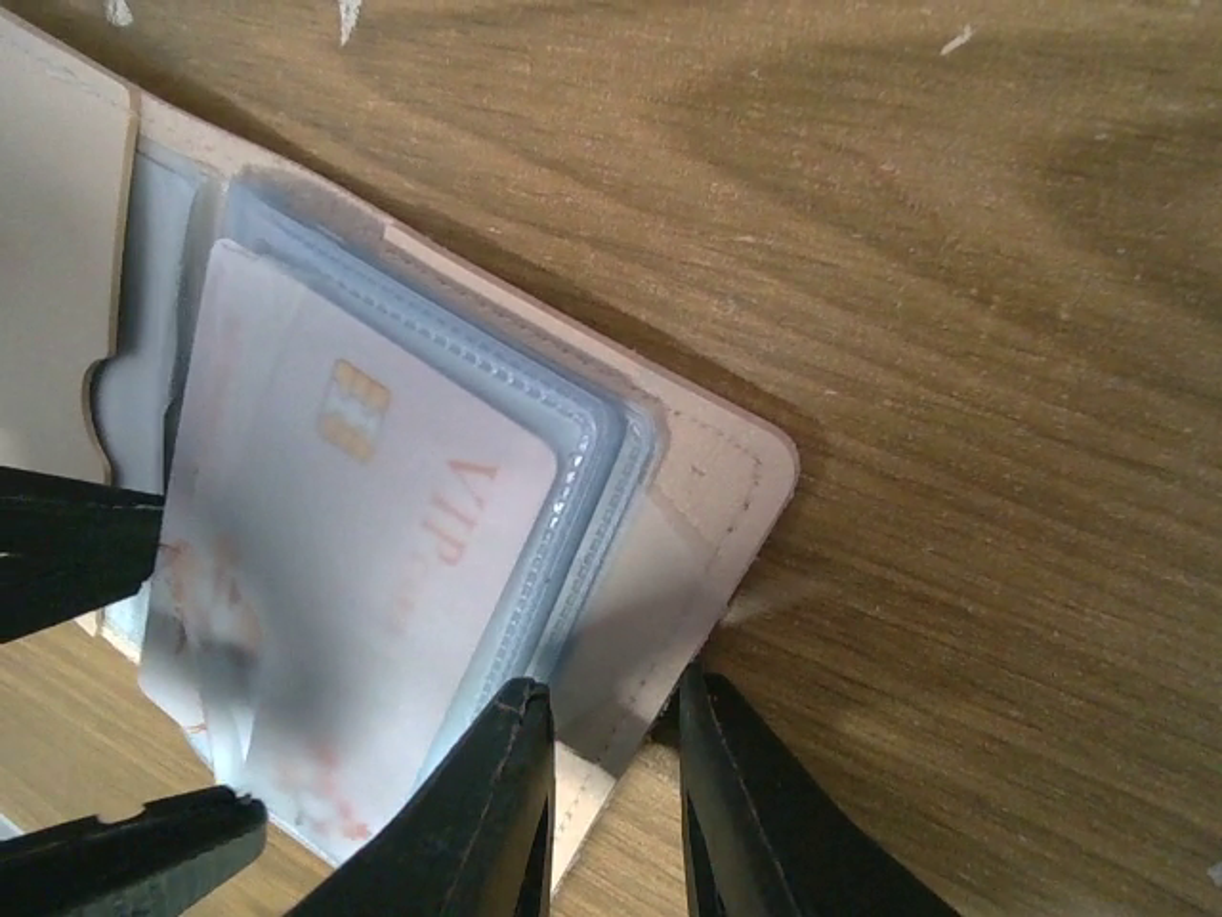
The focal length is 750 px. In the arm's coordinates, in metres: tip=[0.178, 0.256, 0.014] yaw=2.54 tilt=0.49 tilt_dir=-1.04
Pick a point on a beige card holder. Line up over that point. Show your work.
Beige card holder: at (694, 533)
Going straight down, the gripper lands at: (622, 712)
Error right in the image ≈ 0.009 m
Error up in the image ≈ 0.026 m
Image right, in the arm's axes = (cos(yaw), sin(yaw)) = (cos(2.54), sin(2.54)) = (-0.824, 0.566)
Image up, in the arm's axes = (-sin(yaw), cos(yaw)) = (-0.566, -0.824)
Move = error right × image right + error up × image up = 0.009 × (-0.824, 0.566) + 0.026 × (-0.566, -0.824) = (-0.022, -0.016) m
Goal = tip + move = (0.178, 0.256) + (-0.022, -0.016) = (0.156, 0.240) m
Distance to move = √((-0.022)² + (-0.016)²) = 0.027 m
Lined up before moving (within 0.02 m)? 0.027 ≥ 0.02, so no
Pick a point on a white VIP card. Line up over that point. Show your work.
White VIP card: at (354, 505)
Going straight down, the gripper lands at: (622, 712)
Error right in the image ≈ -0.035 m
Error up in the image ≈ 0.026 m
Image right, in the arm's axes = (cos(yaw), sin(yaw)) = (cos(2.54), sin(2.54)) = (-0.824, 0.566)
Image up, in the arm's axes = (-sin(yaw), cos(yaw)) = (-0.566, -0.824)
Move = error right × image right + error up × image up = -0.035 × (-0.824, 0.566) + 0.026 × (-0.566, -0.824) = (0.014, -0.041) m
Goal = tip + move = (0.178, 0.256) + (0.014, -0.041) = (0.192, 0.215) m
Distance to move = √(0.014² + (-0.041)²) = 0.043 m
Lined up before moving (within 0.02 m)? 0.043 ≥ 0.02, so no
